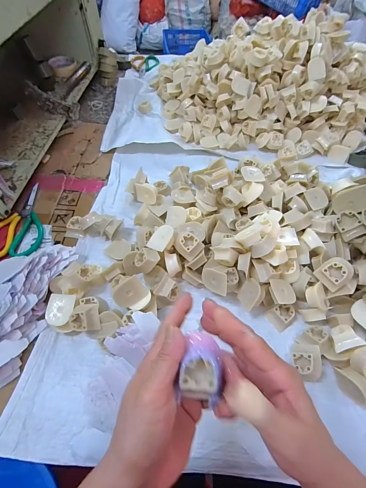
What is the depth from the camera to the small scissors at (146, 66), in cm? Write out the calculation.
Edges: (134, 70), (155, 55)
Physical size across the line of sight ≈ 9.1 cm
Size in pixels = √((155 − 134)² + (70 − 55)²) = 26 px
Focal length ≈ 260 px
Depth = focal length × physical size ÷ size in pixels = 260 × 9.1 ÷ 26 = 91.0 cm
